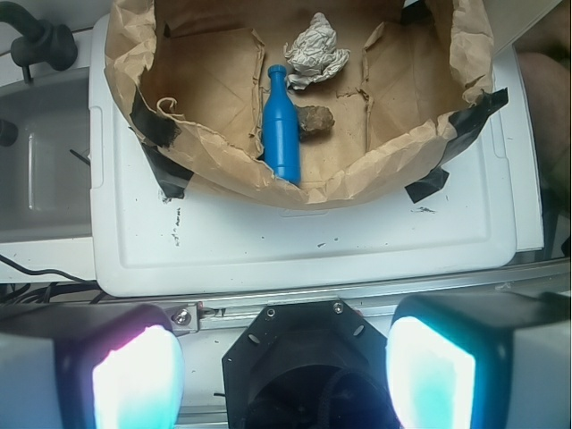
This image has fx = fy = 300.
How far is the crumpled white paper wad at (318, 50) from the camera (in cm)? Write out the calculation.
Physical size: about 5.9 cm
Endpoints: (287, 82), (336, 33)
Size in pixels = sqrt((336 - 287)^2 + (82 - 33)^2) = 69 px
Depth = focal length * physical size / size in pixels = 300 * 5.9 / 69 = 25.7 cm
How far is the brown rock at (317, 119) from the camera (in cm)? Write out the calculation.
Physical size: about 2.9 cm
Endpoints: (300, 123), (332, 117)
Size in pixels = sqrt((332 - 300)^2 + (123 - 117)^2) = 33 px
Depth = focal length * physical size / size in pixels = 300 * 2.9 / 33 = 26.4 cm
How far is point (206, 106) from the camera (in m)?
0.28
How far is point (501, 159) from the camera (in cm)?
27.9
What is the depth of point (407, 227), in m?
0.28
